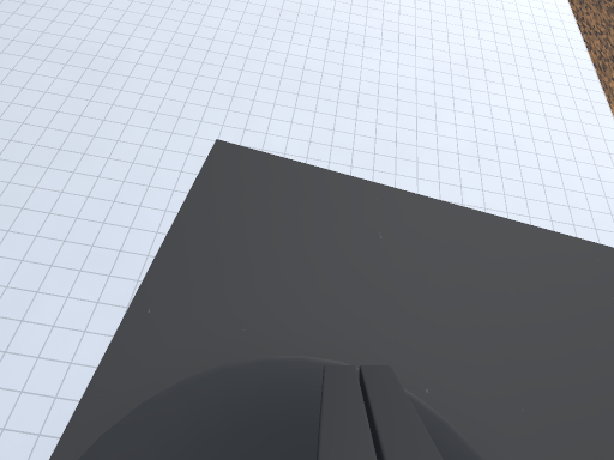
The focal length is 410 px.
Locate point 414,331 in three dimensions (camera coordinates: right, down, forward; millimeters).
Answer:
(68, 64, 260)

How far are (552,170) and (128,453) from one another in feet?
1.227

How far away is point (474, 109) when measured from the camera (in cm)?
38.7

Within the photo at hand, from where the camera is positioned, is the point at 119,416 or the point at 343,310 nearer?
the point at 119,416

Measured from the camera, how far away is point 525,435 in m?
0.235

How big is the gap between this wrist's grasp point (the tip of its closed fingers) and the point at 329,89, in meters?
0.324

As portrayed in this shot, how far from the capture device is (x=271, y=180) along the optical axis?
0.310 m

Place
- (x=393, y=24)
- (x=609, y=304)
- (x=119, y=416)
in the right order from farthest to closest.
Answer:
(x=393, y=24)
(x=609, y=304)
(x=119, y=416)

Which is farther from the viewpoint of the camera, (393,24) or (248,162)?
(393,24)

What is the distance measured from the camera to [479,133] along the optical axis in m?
0.370

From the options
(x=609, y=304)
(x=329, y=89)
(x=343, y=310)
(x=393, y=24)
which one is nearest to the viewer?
(x=343, y=310)

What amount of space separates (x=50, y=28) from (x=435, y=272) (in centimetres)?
39.9

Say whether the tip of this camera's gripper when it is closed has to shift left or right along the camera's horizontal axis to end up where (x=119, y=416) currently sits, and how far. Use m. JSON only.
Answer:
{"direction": "left", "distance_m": 0.111}

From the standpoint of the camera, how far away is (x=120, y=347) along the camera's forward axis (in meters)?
0.234

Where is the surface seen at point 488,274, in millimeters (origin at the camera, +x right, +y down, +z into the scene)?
(128, 32, 289)

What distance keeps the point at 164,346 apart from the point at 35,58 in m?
0.287

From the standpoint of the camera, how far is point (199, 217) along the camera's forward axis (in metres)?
0.285

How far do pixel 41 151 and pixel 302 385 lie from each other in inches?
9.96

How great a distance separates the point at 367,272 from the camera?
278 millimetres

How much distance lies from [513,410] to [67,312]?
0.271 m

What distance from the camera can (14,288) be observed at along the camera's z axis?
0.247m

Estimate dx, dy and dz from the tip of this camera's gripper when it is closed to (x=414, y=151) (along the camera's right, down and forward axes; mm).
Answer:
(79, -107, 247)

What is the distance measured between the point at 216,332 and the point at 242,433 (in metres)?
0.059

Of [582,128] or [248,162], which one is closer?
[248,162]

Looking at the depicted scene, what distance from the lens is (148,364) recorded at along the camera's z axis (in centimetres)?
23.1

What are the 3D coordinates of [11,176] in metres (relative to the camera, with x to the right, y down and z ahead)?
(-0.207, -0.037, 0.287)
